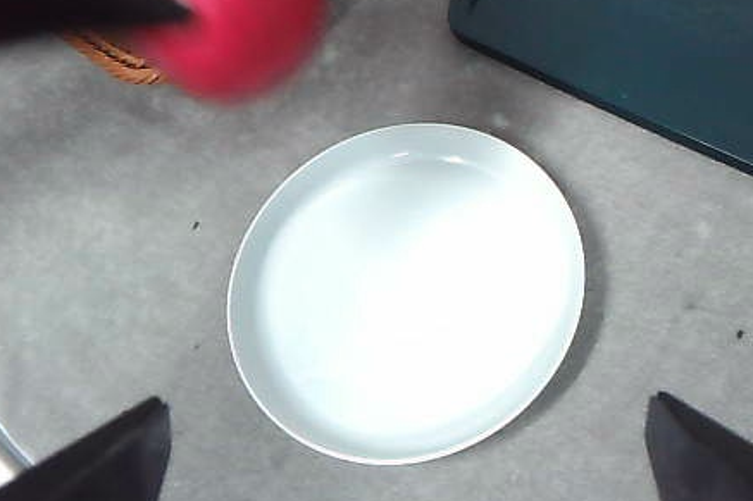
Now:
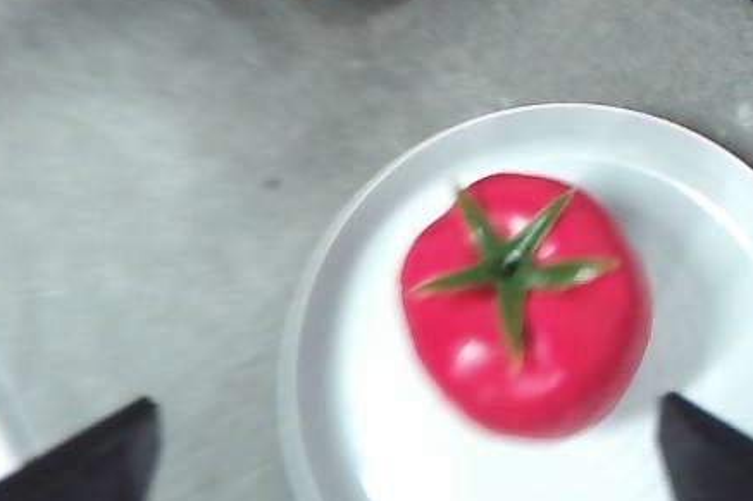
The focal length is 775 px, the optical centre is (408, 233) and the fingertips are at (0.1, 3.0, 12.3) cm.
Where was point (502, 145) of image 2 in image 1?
[353, 161]
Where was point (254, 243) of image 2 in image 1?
[186, 267]
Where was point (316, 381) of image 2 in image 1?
[253, 338]
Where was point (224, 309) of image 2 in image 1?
[170, 315]
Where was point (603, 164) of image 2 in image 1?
[419, 160]
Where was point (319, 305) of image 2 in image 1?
[246, 287]
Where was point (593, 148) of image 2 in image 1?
[411, 152]
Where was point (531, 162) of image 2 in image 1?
[374, 169]
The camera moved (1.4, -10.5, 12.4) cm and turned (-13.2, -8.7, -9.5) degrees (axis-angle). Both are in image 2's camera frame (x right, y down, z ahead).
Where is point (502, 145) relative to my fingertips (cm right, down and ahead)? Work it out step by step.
Match in image 1: (353, 161)
Lens distortion: small
With the camera's turn undone = (353, 161) rotated by (13.2, 8.7, 9.5) degrees = (500, -25)
Shift in y = -25 − 145 = -170 px
Pixels from centre = -25 − 233 = -258 px
Depth = (focal length × move down − pixels from centre × move ahead) ÷ shift = (775 × (-10.5) − (-258) × 12.4) ÷ (-170) = (-8137.5 − (-3199.2)) ÷ (-170) = -4938.3 ÷ (-170) = 29.0 cm
Right of the camera = (x − centre x) × depth ÷ focal length = (502 − 408) × 29.0 ÷ 775 = 3.5 cm
Down from the camera = (y − centre y) × depth ÷ focal length = (145 − 233) × 29.0 ÷ 775 = -3.3 cm
Offset = (right, down, depth) − fingertips = (3.5, -3.3, 29.0) − (0.1, 3.0, 12.3) = (3.4, -6.3, 16.7) cm
Would the fingertips close on that exact spot? no
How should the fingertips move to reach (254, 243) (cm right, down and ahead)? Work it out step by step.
Match in image 1: (186, 267)
Lens distortion: small
With the camera's turn undone = (186, 267) rotated by (13.2, 8.7, 9.5) degrees = (318, 62)
Shift in y = 62 − 243 = -181 px
Pixels from centre = 62 − 233 = -171 px
Depth = (focal length × move down − pixels from centre × move ahead) ÷ shift = (775 × (-10.5) − (-171) × 12.4) ÷ (-181) = (-8137.5 − (-2120.4)) ÷ (-181) = -6017.1 ÷ (-181) = 33.2 cm
Right of the camera = (x − centre x) × depth ÷ focal length = (254 − 408) × 33.2 ÷ 775 = -6.6 cm
Down from the camera = (y − centre y) × depth ÷ focal length = (243 − 233) × 33.2 ÷ 775 = 0.4 cm
Offset = (right, down, depth) − fingertips = (-6.6, 0.4, 33.2) − (0.1, 3.0, 12.3) = (-6.7, -2.6, 20.9) cm
Would the fingertips close on that exact spot? no
